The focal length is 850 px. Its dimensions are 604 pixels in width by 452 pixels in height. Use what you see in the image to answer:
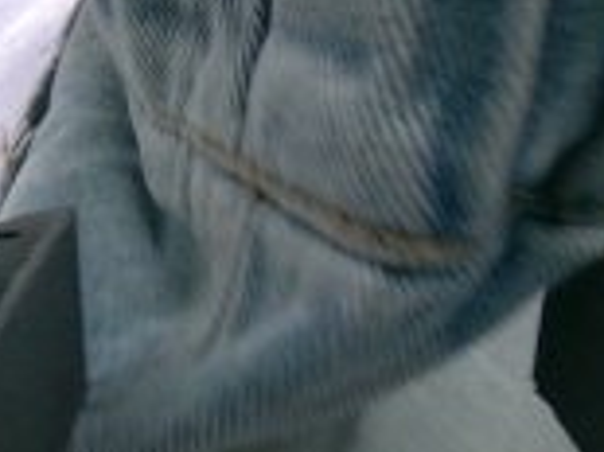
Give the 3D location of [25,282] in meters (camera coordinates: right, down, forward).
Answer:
(-0.029, 0.006, 0.087)

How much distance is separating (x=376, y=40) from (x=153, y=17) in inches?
1.54

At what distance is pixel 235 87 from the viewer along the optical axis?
0.387ft

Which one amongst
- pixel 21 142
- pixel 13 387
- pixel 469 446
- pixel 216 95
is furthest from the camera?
pixel 21 142

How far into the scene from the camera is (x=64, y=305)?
3.99 inches

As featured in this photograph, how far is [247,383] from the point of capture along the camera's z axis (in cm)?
10.1

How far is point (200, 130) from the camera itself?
0.414ft

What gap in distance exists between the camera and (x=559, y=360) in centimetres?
11.2

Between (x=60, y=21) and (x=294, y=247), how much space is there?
0.695 ft

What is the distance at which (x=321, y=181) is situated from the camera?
110mm

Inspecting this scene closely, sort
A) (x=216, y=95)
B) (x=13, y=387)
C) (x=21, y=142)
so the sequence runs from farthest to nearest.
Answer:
1. (x=21, y=142)
2. (x=216, y=95)
3. (x=13, y=387)

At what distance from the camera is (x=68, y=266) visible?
0.342 ft

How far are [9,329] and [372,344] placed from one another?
38 mm

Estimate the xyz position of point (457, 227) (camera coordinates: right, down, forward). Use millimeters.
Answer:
(15, 0, 86)

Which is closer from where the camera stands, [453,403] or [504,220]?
[504,220]

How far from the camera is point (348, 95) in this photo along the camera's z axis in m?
0.084

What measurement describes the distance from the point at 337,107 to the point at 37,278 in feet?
0.121

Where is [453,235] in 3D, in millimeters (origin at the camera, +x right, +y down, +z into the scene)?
(15, 1, 86)

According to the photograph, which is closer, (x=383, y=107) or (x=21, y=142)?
(x=383, y=107)

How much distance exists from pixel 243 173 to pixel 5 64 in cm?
16.9

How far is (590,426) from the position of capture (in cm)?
9.9

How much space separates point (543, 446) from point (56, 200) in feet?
0.395

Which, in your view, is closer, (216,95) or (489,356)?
(216,95)
